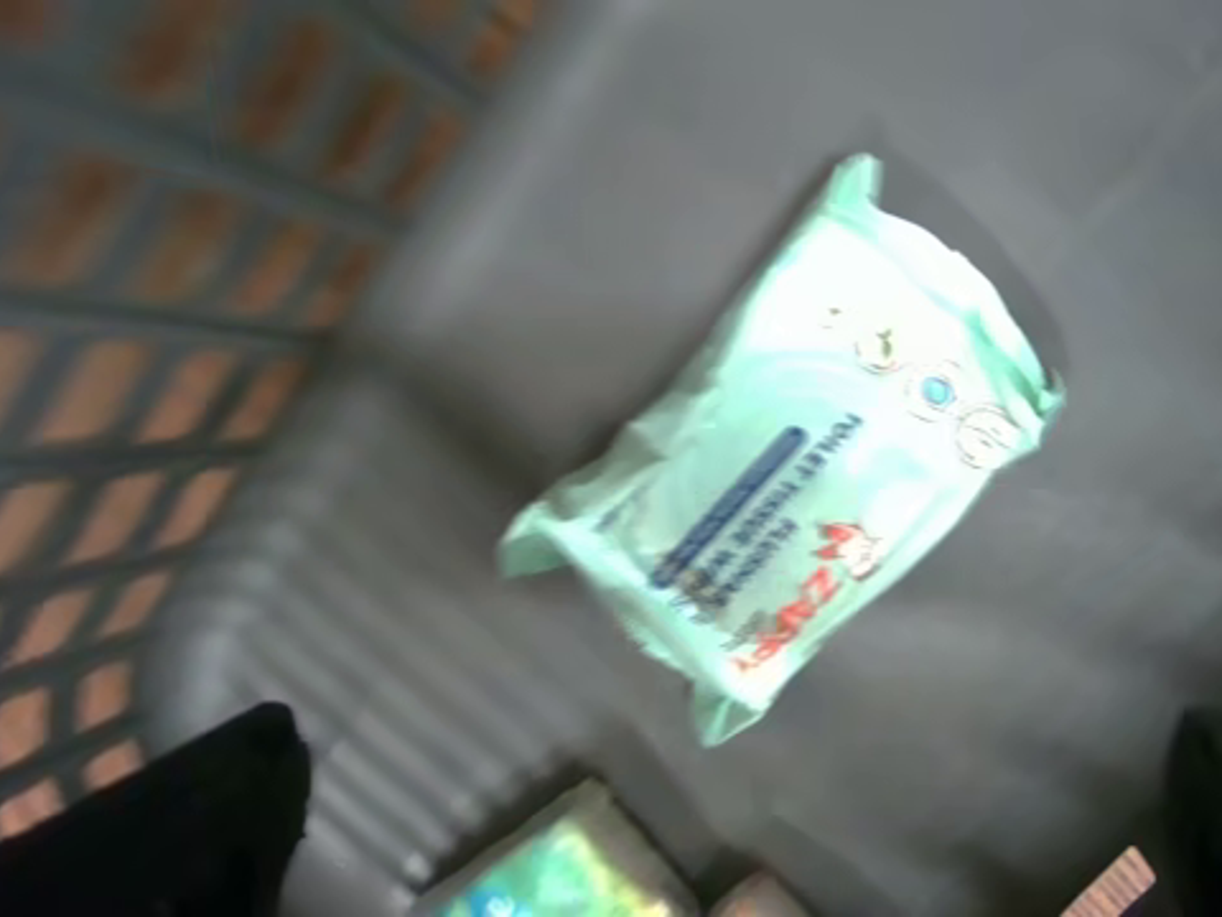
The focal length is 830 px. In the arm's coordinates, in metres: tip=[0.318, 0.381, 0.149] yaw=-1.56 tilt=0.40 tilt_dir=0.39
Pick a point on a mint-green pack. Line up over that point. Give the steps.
Mint-green pack: at (866, 390)
Going straight down, the gripper lands at: (757, 577)
Error right in the picture ≈ 0.023 m
Error up in the picture ≈ 0.042 m
Picture right, in the arm's axes = (cos(yaw), sin(yaw)) = (cos(-1.56), sin(-1.56)) = (0.011, -1.000)
Picture up, in the arm's axes = (-sin(yaw), cos(yaw)) = (1.000, 0.011)
Move = error right × picture right + error up × picture up = 0.023 × (0.011, -1.000) + 0.042 × (1.000, 0.011) = (0.042, -0.023) m
New position = tip + move = (0.318, 0.381) + (0.042, -0.023) = (0.360, 0.358) m
Length of the move = √(0.042² + (-0.023)²) = 0.048 m
Lined up already (within 0.02 m)? 0.048 ≥ 0.02, so no
